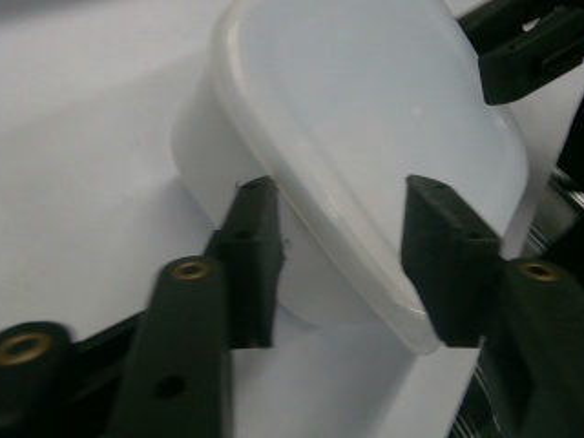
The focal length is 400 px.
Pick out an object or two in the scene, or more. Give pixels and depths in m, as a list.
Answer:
- container [358, 137]: 0.122 m

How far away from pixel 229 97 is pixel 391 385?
0.129m

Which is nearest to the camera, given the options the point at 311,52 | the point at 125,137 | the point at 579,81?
the point at 311,52

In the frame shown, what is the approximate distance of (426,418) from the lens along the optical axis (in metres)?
0.159

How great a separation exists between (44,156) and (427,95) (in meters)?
0.149

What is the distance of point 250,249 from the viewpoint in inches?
3.08

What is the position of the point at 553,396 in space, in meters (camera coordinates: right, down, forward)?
(0.035, 0.024, 0.050)

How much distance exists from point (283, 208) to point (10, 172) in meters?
0.106

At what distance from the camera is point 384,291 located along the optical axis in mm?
100

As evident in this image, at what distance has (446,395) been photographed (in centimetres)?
16.8

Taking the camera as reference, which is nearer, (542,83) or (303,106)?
(303,106)

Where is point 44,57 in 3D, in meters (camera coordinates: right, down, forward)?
(-0.106, -0.069, 0.174)

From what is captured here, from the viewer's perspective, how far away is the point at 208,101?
117mm

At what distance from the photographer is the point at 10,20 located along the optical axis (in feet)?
0.578

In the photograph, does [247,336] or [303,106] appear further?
[303,106]

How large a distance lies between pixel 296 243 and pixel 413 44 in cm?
9.9

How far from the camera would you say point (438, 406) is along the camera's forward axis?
0.164 m

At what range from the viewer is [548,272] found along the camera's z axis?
0.230 ft
